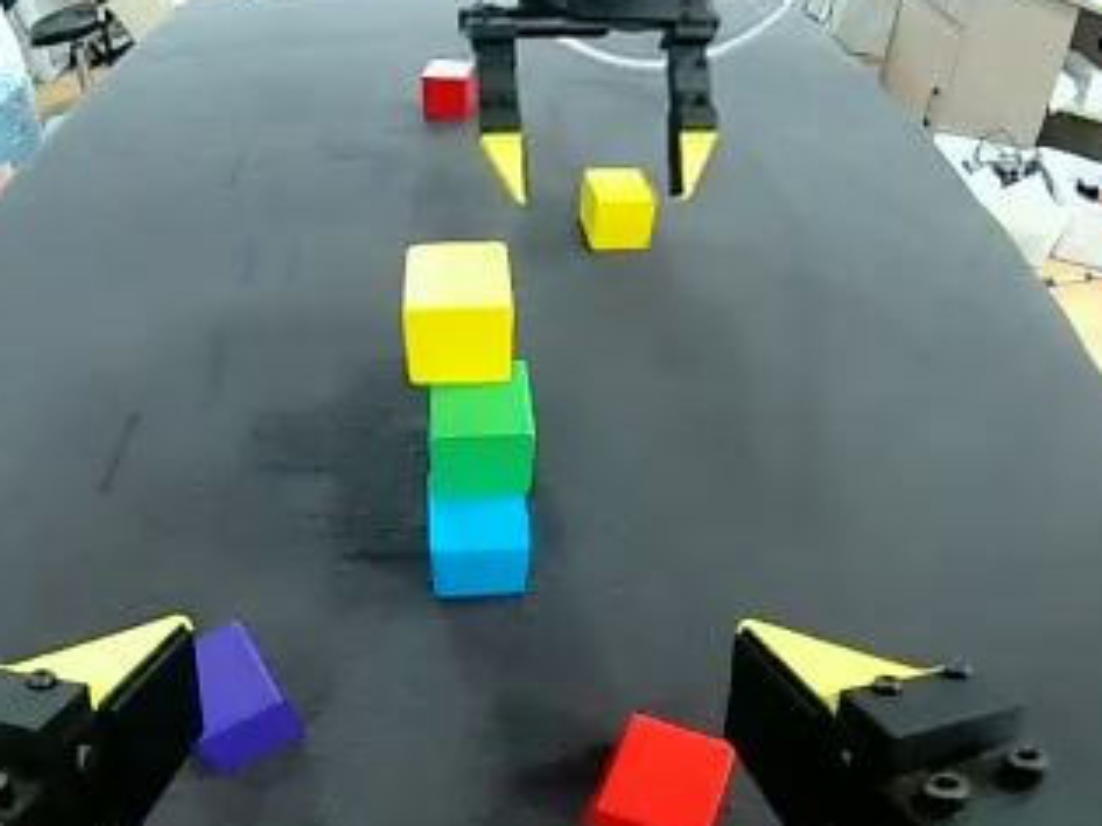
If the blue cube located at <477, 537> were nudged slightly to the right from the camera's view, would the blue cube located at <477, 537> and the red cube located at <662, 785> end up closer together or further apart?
closer together
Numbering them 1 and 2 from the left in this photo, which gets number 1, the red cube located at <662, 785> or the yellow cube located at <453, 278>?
the yellow cube
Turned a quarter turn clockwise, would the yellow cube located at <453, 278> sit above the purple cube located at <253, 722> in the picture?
no
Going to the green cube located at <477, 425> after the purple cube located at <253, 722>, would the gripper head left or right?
right
